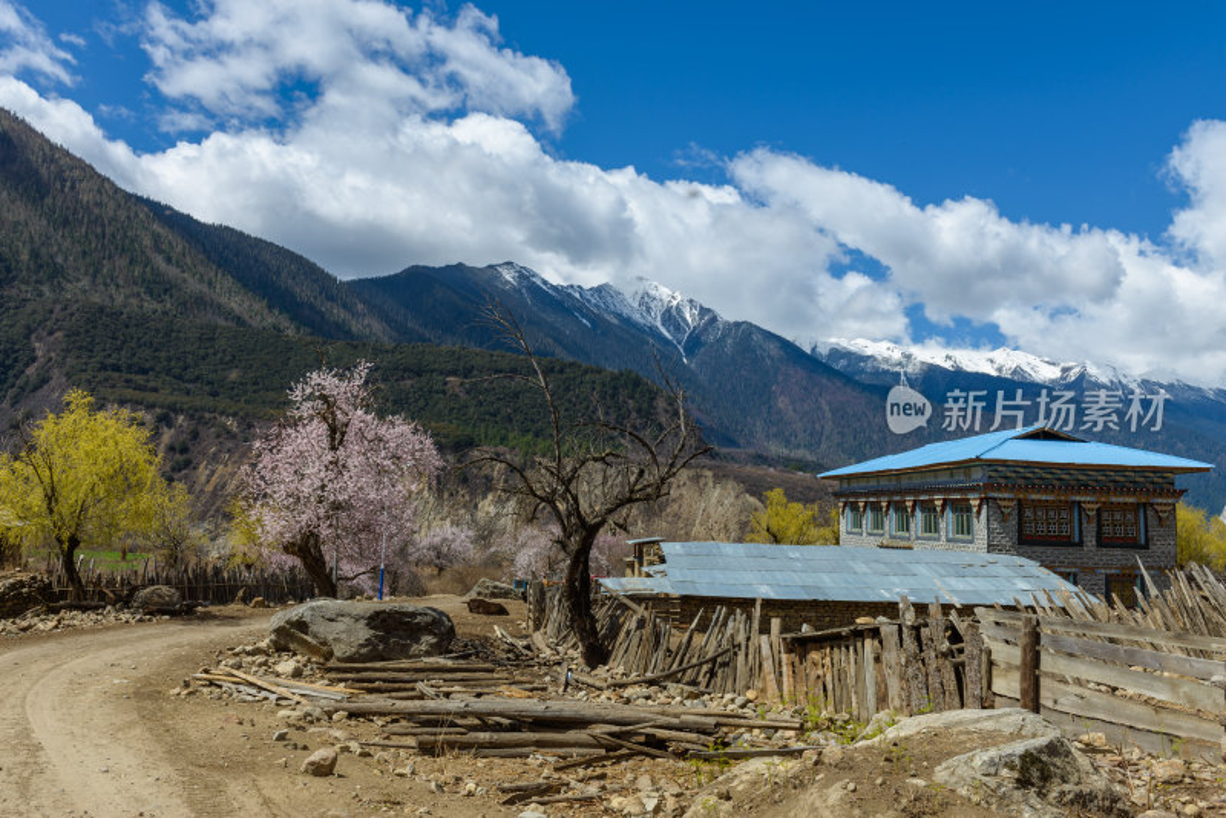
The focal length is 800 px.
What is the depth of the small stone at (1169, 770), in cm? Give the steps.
Edges: (1150, 771), (1188, 771)
Actual span ≈ 36.0 cm
Span in pixels = 1188 - 1150 = 38 px
Depth = focal length · actual span / span in pixels = 800 · 36.0 / 38 = 757.9 cm
